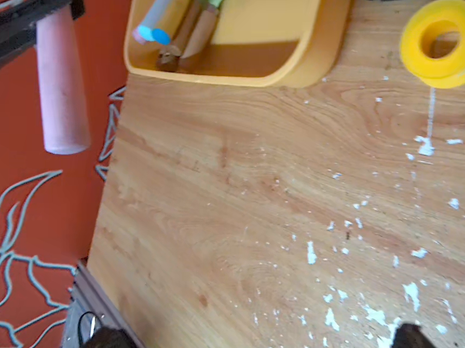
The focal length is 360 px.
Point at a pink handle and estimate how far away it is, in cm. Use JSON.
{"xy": [61, 42], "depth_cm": 23.9}
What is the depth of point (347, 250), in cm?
32.4
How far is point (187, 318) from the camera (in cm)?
46.5
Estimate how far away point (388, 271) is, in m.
0.295
